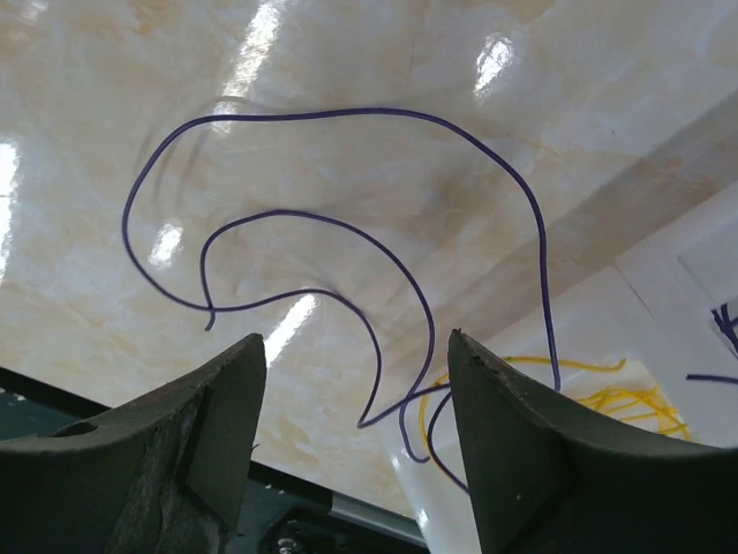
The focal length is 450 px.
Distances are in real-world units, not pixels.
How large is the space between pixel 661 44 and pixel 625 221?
6.1 centimetres

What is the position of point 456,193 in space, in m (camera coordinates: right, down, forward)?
(0.032, -0.032, 0.166)

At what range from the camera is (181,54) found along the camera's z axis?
5.53 inches

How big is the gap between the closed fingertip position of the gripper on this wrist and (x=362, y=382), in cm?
9.0

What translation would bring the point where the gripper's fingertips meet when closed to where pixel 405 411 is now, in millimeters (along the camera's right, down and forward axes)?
(20, 37, 47)

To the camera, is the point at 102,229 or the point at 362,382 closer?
the point at 102,229

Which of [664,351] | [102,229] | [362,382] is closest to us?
[664,351]

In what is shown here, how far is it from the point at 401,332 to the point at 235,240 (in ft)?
0.278

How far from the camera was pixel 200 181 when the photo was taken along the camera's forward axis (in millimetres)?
167

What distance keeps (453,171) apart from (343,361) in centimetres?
11.0

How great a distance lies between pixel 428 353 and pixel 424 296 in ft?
0.117

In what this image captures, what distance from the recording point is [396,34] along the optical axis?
0.135 meters

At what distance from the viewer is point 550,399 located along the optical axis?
0.300 feet

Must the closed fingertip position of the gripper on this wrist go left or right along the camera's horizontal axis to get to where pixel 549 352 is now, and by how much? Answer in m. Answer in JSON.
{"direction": "right", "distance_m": 0.068}

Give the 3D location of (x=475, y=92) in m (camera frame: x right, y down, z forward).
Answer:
(0.034, -0.060, 0.144)

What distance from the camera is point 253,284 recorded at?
0.196m

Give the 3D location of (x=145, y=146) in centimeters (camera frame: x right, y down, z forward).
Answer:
(-7.9, -4.8, 15.9)

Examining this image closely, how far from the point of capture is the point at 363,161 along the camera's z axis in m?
0.160

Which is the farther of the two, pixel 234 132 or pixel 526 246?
pixel 526 246

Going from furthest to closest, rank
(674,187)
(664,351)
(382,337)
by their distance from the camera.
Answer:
(382,337) > (674,187) > (664,351)

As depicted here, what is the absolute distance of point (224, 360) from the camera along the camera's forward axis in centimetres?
11.3

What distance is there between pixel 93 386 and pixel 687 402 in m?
0.270

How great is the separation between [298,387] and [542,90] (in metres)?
0.176

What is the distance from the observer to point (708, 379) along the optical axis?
0.131 meters

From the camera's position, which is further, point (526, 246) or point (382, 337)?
point (382, 337)

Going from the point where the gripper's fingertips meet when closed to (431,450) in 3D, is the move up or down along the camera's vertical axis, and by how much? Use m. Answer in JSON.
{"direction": "down", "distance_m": 0.051}

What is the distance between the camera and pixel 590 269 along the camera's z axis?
0.185 metres
